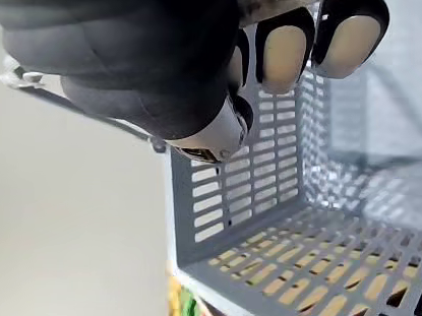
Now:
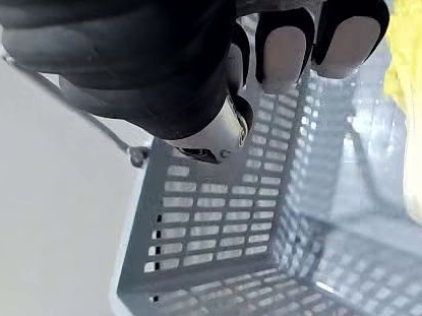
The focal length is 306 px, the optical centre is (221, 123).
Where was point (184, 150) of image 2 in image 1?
on the gripper
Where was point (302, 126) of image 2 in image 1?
hidden
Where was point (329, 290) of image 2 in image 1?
[380, 153]
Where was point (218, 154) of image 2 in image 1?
on the gripper
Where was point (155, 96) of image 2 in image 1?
on the gripper
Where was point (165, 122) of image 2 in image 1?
on the gripper
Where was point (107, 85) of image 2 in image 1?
on the gripper
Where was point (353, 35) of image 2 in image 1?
on the gripper
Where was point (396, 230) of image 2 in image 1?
out of view
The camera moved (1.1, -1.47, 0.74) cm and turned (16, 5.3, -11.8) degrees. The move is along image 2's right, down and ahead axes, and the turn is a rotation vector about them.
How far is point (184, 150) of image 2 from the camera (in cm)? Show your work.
In image 1: it moves with the camera, so can't triangulate
Estimated depth ≈ 11.4 cm
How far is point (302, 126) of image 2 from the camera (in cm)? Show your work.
In image 1: hidden, so can't triangulate
Estimated depth ≈ 36.1 cm
